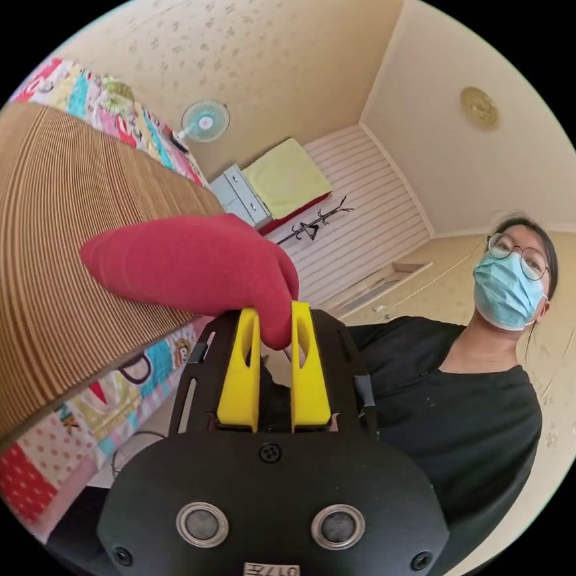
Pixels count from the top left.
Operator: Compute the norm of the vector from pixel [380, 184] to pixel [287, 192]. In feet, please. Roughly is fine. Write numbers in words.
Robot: six feet
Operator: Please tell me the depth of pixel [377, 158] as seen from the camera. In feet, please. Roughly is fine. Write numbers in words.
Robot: ten feet
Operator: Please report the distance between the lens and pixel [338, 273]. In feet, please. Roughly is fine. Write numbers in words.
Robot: eleven feet
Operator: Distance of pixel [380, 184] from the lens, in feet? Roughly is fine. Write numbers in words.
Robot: ten feet
